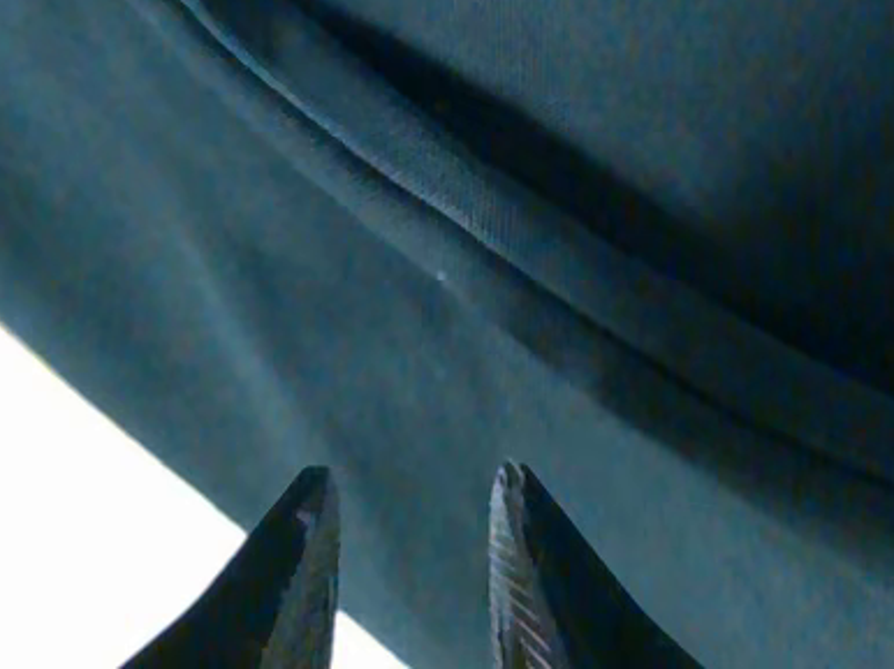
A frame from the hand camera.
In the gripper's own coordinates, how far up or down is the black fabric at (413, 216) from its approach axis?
2.2 cm up
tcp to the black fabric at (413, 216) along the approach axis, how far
4.9 cm
